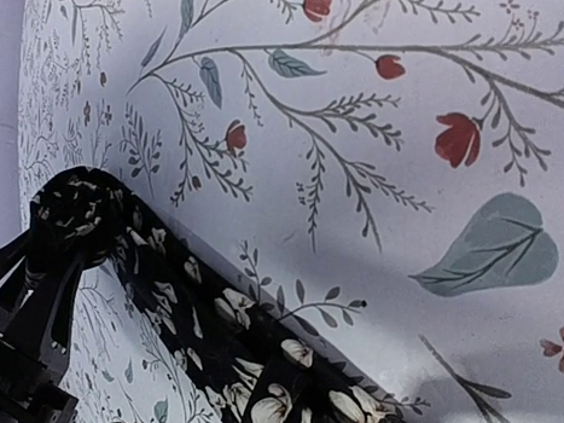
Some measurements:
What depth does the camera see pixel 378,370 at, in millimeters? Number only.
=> 102
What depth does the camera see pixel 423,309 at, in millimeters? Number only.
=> 92
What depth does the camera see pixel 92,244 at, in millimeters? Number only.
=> 208
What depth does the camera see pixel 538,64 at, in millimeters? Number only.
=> 67
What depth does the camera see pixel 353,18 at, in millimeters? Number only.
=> 98
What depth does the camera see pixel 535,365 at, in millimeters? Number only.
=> 71
